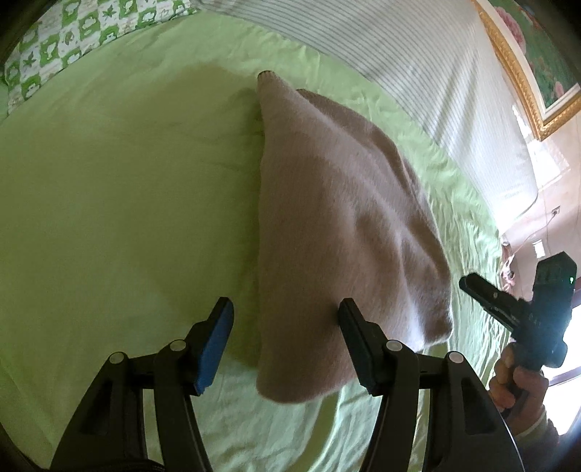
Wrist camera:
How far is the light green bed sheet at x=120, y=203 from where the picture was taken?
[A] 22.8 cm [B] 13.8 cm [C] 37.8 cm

[B] 13.8 cm

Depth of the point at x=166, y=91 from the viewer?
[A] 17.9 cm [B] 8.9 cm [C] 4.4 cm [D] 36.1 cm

[A] 17.9 cm

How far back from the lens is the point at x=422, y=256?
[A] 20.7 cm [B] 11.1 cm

[A] 20.7 cm

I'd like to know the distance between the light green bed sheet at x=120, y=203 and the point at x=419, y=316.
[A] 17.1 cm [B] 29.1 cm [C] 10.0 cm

[B] 29.1 cm

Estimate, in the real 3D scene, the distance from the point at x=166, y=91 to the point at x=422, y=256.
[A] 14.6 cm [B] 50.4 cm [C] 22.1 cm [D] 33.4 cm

[D] 33.4 cm

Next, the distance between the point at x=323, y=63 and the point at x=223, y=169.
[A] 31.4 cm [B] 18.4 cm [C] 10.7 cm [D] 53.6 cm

[A] 31.4 cm

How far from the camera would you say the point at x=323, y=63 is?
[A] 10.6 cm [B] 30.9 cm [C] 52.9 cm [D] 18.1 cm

[B] 30.9 cm

